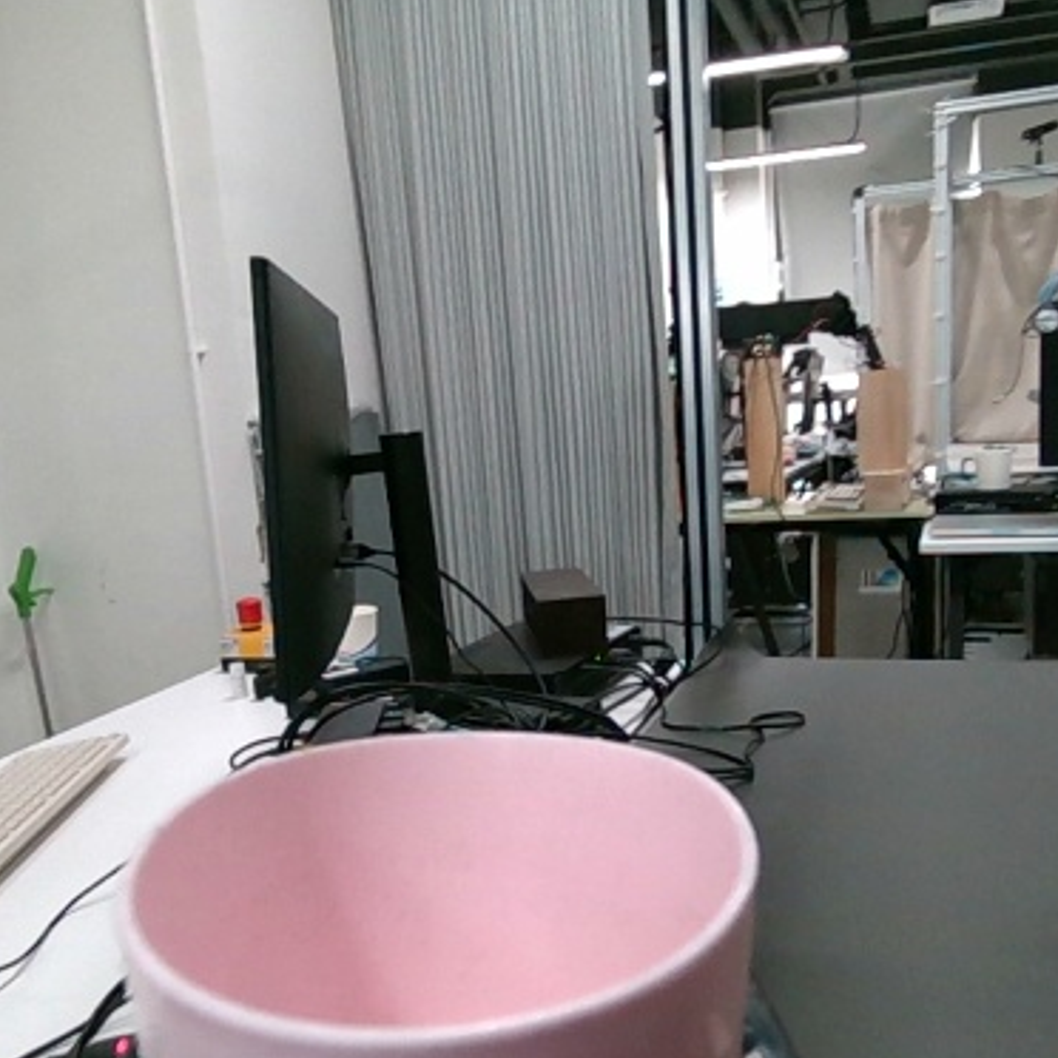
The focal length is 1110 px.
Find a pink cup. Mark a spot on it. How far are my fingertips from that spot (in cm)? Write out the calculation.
Where the fingertips would meet: at (477, 1054), depth: about 16.4 cm
Pink cup: at (439, 965), depth: about 15.8 cm
Ahead = object depth - fingertip depth = 15.8 - 16.4 = -0.6 cm
Right of the fingertips: about -0.5 cm
Down from the fingertips: about -1.5 cm
Total distance = sqrt(ahead^2 + right^2 + down^2) = sqrt((-0.6)^2 + (-0.5)^2 + (-1.5)^2) = 1.7 cm
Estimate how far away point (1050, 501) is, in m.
2.610
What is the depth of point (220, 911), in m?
0.133
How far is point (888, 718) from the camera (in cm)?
113.9
